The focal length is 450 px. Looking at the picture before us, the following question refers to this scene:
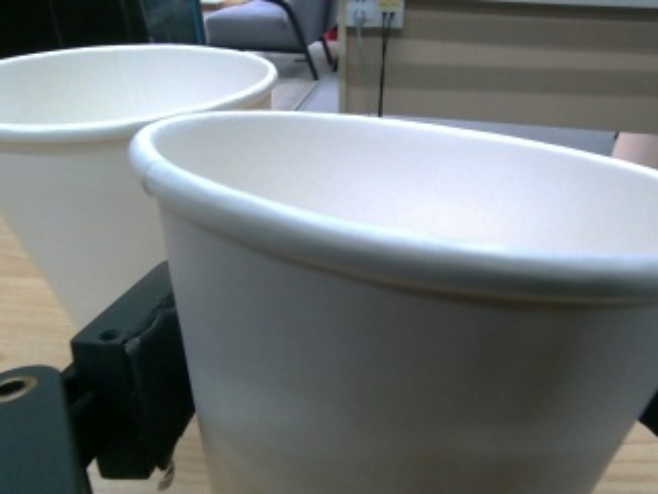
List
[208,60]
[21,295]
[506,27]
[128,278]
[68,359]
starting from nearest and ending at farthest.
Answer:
1. [128,278]
2. [208,60]
3. [68,359]
4. [21,295]
5. [506,27]

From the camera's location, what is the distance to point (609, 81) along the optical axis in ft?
4.31

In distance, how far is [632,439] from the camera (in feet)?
0.48

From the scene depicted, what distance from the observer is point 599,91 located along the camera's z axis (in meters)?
1.34

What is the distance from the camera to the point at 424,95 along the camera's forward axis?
1442 mm

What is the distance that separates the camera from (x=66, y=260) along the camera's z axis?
0.12 metres

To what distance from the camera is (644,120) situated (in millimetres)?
1360

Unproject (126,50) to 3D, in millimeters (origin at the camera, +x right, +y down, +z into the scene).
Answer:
(-71, -70, 164)

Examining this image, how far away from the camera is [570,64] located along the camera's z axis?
131.0cm

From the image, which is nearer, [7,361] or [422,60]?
[7,361]

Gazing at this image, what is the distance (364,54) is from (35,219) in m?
1.43

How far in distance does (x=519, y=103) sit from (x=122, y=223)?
5.004ft

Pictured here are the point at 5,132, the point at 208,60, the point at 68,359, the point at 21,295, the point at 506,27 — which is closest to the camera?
the point at 5,132

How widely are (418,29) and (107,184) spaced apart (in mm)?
1418

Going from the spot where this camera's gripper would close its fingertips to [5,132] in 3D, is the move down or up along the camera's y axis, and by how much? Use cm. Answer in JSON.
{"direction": "up", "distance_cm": 3.0}

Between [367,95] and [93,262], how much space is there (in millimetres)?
1454

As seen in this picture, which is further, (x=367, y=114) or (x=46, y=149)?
(x=367, y=114)

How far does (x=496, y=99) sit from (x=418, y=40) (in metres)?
0.32

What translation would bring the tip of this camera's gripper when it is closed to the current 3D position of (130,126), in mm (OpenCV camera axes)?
(-61, -32, -12)

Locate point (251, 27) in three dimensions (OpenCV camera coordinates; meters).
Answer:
(-0.518, -1.494, 3.089)

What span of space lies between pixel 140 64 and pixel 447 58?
1.38 meters

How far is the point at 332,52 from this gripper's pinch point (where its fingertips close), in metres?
3.86

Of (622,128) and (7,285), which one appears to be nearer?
(7,285)

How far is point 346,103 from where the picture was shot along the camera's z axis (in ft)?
4.93

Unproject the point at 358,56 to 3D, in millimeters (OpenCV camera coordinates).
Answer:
(97, -601, 1406)

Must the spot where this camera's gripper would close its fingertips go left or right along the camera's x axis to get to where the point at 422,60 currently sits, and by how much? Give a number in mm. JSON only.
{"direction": "right", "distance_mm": 277}

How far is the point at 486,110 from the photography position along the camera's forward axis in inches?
56.48
